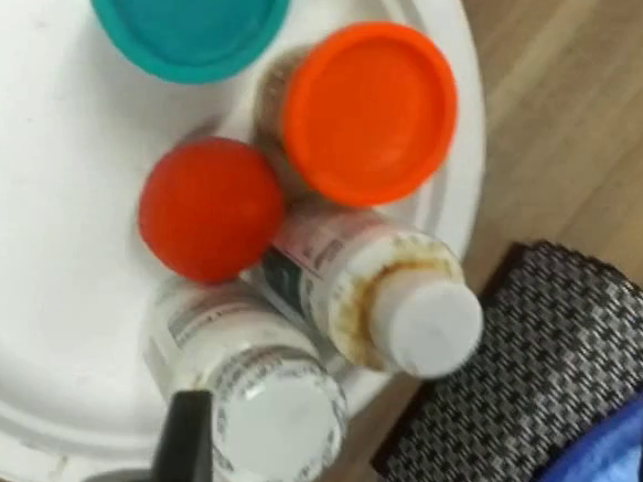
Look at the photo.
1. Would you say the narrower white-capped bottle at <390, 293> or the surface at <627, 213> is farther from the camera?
the surface at <627, 213>
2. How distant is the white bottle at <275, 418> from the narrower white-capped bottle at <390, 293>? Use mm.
44 millimetres
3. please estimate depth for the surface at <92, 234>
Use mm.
261 millimetres
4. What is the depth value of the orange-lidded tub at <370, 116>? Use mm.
227 millimetres
